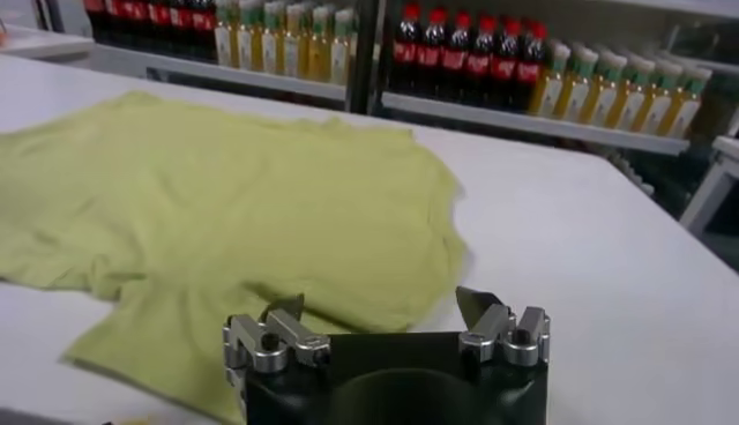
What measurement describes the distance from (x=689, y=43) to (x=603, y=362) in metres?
1.428

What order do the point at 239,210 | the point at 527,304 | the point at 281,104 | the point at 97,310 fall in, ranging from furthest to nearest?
the point at 281,104 → the point at 239,210 → the point at 527,304 → the point at 97,310

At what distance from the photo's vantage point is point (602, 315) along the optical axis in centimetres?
31.5

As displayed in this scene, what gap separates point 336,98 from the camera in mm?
1178

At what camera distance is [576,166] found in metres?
0.613

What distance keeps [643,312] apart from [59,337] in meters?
0.435

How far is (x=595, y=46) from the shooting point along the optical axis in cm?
112.0

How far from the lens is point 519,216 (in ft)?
1.464

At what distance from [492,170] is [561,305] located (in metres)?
0.273

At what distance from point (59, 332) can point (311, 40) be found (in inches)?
42.62

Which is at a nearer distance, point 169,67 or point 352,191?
point 352,191

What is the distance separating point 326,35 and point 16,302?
1.065m

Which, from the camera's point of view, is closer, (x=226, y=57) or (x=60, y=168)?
(x=60, y=168)

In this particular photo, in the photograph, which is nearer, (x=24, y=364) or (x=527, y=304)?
(x=24, y=364)

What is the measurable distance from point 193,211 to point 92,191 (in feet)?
0.322

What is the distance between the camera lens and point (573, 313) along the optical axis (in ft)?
1.028

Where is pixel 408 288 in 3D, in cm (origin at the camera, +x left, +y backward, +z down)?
(-2.8, -31.3, 5.8)

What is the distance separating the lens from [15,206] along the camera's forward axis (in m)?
0.325

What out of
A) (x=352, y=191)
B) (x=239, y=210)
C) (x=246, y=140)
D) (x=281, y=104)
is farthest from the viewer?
(x=281, y=104)

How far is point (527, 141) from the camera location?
4.432 feet

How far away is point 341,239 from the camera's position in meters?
0.355

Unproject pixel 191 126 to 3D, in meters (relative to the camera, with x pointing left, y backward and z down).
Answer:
(0.259, -0.541, -0.128)

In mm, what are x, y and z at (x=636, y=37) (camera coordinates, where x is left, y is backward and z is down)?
(-890, -1284, -607)
